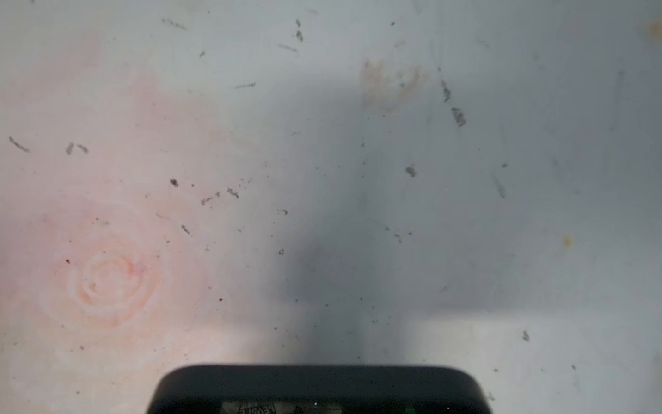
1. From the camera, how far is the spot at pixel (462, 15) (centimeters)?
15.8 centimeters
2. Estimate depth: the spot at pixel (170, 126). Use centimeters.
14.0 centimeters
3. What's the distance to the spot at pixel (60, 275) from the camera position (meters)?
0.130 meters
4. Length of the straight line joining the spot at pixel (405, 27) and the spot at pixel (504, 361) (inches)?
6.0 inches
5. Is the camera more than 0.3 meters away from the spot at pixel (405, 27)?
no
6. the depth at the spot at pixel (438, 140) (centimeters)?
15.2 centimeters
